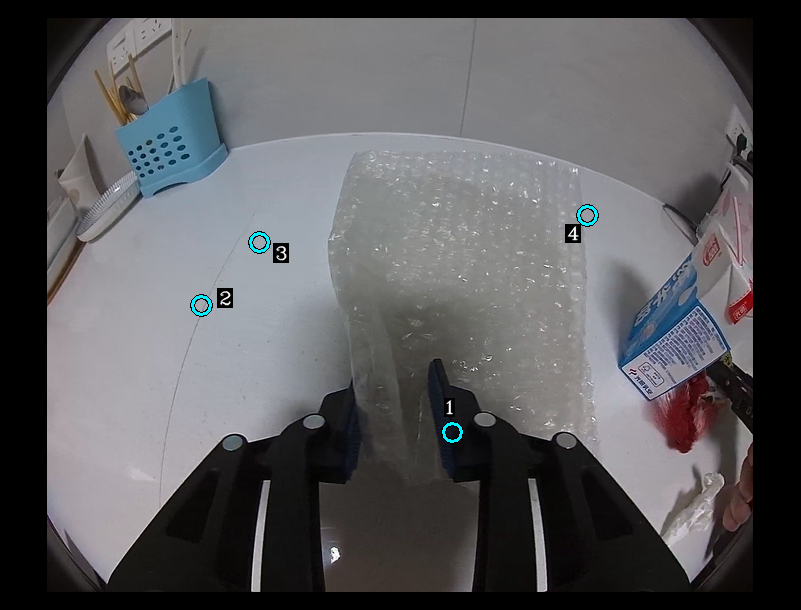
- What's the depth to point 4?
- Somewhere near 8.6 inches.
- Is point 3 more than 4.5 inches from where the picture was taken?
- Yes.
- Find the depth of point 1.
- Estimated at 2.8 inches.
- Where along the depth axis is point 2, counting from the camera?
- The camera is 6.0 inches from point 2.
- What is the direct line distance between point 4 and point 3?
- 12.1 inches
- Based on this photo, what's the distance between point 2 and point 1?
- About 6.8 inches.
